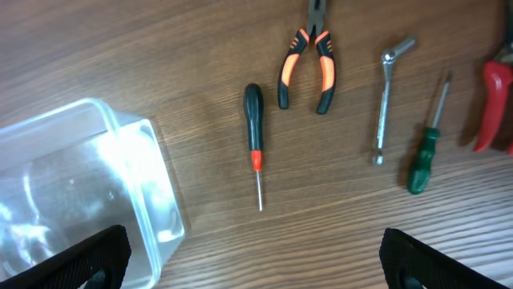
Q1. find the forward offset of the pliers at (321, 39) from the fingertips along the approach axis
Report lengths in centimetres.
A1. Around 23.4 cm

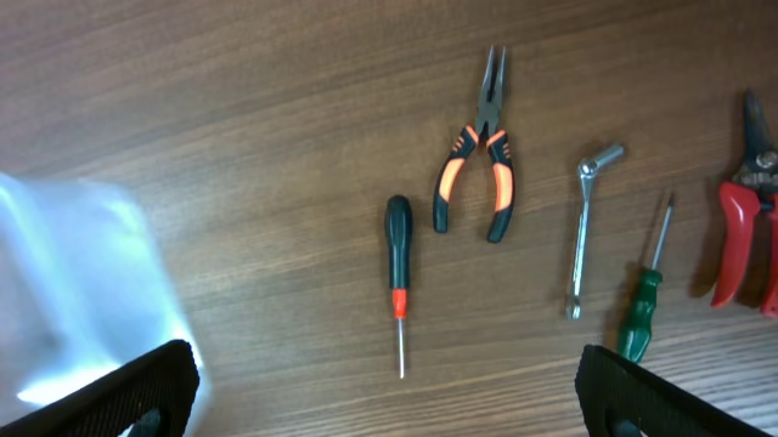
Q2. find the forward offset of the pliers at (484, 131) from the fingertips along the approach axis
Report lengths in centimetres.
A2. Around 26.3 cm

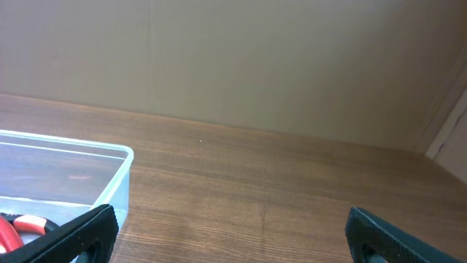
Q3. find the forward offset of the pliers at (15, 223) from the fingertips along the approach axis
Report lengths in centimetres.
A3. Around 12.7 cm

